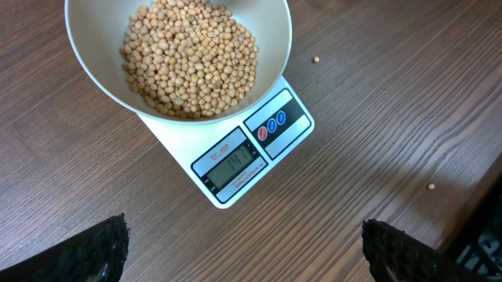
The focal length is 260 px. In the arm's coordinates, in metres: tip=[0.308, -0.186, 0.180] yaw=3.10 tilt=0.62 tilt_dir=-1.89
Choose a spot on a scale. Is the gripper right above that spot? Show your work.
Scale: pixel (227, 152)
Where the gripper would land: (217, 196)
Gap right in the picture: about 0.009 m
Gap up in the picture: about 0.046 m
Picture right, in the arm's axes = (cos(yaw), sin(yaw)) = (cos(3.10), sin(3.10)) = (-0.999, 0.042)
Picture up, in the arm's axes = (-sin(yaw), cos(yaw)) = (-0.042, -0.999)
Move = gap right * picture right + gap up * picture up = 0.009 * (-0.999, 0.042) + 0.046 * (-0.042, -0.999) = (-0.011, -0.046) m
Goal = tip + move = (0.308, -0.186) + (-0.011, -0.046) = (0.297, -0.232) m
Distance to move = sqrt((-0.011)^2 + (-0.046)^2) = 0.047 m
Lined up (within 0.02 m)? 0.047 >= 0.02, so no
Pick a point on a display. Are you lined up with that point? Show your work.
Display: pixel (223, 172)
Where the gripper would land: (217, 196)
Gap right in the picture: about 0.006 m
Gap up in the picture: about 0.025 m
Picture right, in the arm's axes = (cos(yaw), sin(yaw)) = (cos(3.10), sin(3.10)) = (-0.999, 0.042)
Picture up, in the arm's axes = (-sin(yaw), cos(yaw)) = (-0.042, -0.999)
Move = gap right * picture right + gap up * picture up = 0.006 * (-0.999, 0.042) + 0.025 * (-0.042, -0.999) = (-0.007, -0.025) m
Goal = tip + move = (0.308, -0.186) + (-0.007, -0.025) = (0.301, -0.211) m
Distance to move = sqrt((-0.007)^2 + (-0.025)^2) = 0.026 m
Lined up (within 0.02 m)? 0.026 >= 0.02, so no
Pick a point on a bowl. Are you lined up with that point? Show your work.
Bowl: pixel (96, 18)
Where the gripper would land: (217, 196)
Gap right in the picture: about -0.105 m
Gap up in the picture: about 0.145 m
Picture right, in the arm's axes = (cos(yaw), sin(yaw)) = (cos(3.10), sin(3.10)) = (-0.999, 0.042)
Picture up, in the arm's axes = (-sin(yaw), cos(yaw)) = (-0.042, -0.999)
Move = gap right * picture right + gap up * picture up = -0.105 * (-0.999, 0.042) + 0.145 * (-0.042, -0.999) = (0.099, -0.149) m
Goal = tip + move = (0.308, -0.186) + (0.099, -0.149) = (0.407, -0.335) m
Distance to move = sqrt(0.099^2 + (-0.149)^2) = 0.179 m
Lined up (within 0.02 m)? 0.179 >= 0.02, so no
